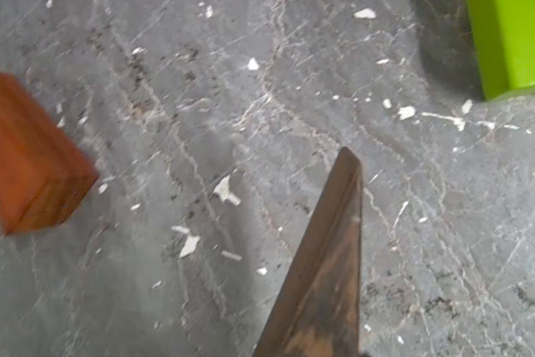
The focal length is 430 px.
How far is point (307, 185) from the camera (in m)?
0.16
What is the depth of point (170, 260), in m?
0.17
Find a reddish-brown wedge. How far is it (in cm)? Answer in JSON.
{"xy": [16, 149], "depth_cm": 14.7}
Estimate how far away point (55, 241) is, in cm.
17.5
